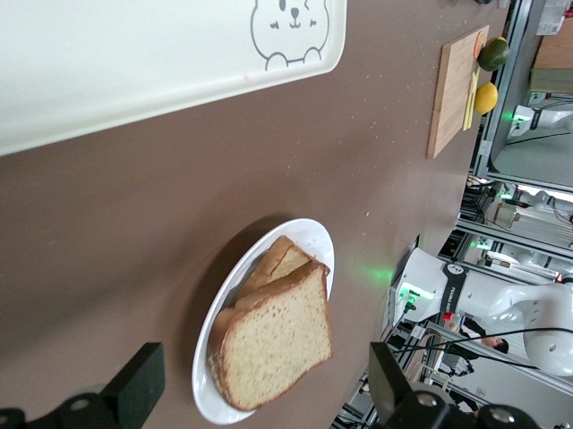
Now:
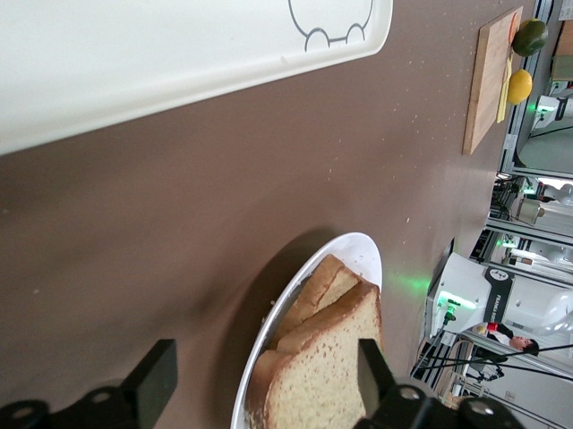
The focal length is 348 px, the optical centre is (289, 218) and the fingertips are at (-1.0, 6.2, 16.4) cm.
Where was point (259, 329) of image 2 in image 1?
[218, 290]
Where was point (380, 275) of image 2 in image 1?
[331, 258]
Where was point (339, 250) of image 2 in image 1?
[293, 233]
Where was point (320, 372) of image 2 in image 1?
[269, 328]
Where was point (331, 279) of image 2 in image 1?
[283, 255]
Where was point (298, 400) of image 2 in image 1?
[249, 349]
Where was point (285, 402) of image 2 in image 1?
[238, 348]
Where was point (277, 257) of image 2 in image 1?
[238, 235]
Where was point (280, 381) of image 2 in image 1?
[235, 331]
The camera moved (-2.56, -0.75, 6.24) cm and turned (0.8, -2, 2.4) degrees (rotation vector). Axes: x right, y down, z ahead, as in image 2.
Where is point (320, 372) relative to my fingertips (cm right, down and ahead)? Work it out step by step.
Match in image 1: (269, 328)
Lens distortion: small
Without the rotation = (269, 328) rotated by (-0.8, 2, -2.4) degrees = (286, 334)
Disparity in y = 334 - 372 = -38 px
Pixels from centre = 334 - 218 = 116 px
Depth = (focal length * move down - pixels from centre * move ahead) / disparity = (348 * (-0.75) - 116 * 6.24) / (-38) = (-261 - 723.84) / (-38) = -984.84 / (-38) = 25.9 cm
Right of the camera = (x - centre x) * depth / focal length = (320 - 289) * 25.9 / 348 = 2.3 cm
Down from the camera = (y - centre y) * depth / focal length = (372 - 218) * 25.9 / 348 = 11.5 cm
Offset = (right, down, depth) - fingertips = (2.3, 11.5, 25.9) - (-1.0, 6.2, 16.4) = (3.3, 5.3, 9.5) cm
If I closed now, would that point be between the fingertips? no
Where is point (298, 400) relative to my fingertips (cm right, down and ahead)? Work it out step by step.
Match in image 1: (249, 349)
Lens distortion: small
Without the rotation = (249, 349) rotated by (-0.8, 2, -2.4) degrees = (267, 355)
Disparity in y = 355 - 400 = -45 px
Pixels from centre = 355 - 218 = 137 px
Depth = (focal length * move down - pixels from centre * move ahead) / disparity = (348 * (-0.75) - 137 * 6.24) / (-45) = (-261 - 854.88) / (-45) = -1115.88 / (-45) = 24.8 cm
Right of the camera: about 0.7 cm
Down from the camera: about 13.1 cm
Offset = (right, down, depth) - fingertips = (0.7, 13.1, 24.8) - (-1.0, 6.2, 16.4) = (1.7, 6.9, 8.4) cm
If I closed now, would that point be between the fingertips? no
